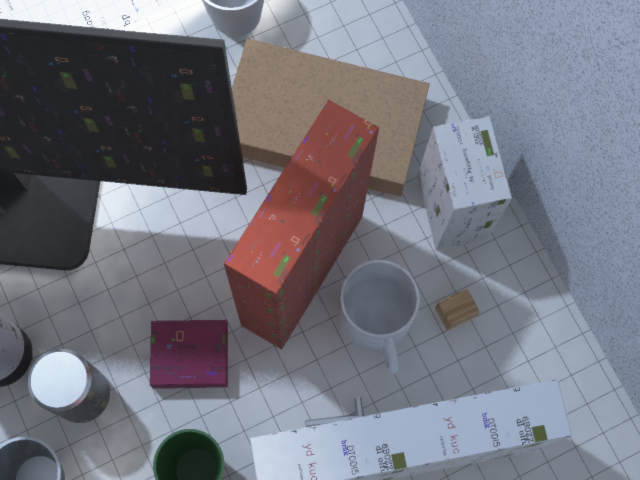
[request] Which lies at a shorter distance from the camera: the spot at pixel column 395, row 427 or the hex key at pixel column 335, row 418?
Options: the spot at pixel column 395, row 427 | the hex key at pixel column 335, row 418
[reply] the spot at pixel column 395, row 427
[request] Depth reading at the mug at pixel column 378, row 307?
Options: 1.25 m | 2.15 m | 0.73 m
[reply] 1.25 m
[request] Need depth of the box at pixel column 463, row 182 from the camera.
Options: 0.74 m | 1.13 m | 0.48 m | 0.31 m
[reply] 1.13 m
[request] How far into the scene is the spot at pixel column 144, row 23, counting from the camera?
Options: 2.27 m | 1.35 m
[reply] 1.35 m
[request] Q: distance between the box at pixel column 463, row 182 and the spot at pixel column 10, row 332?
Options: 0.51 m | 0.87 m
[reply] 0.51 m
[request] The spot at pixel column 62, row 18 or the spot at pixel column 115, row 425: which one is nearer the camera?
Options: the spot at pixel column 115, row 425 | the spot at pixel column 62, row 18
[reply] the spot at pixel column 115, row 425
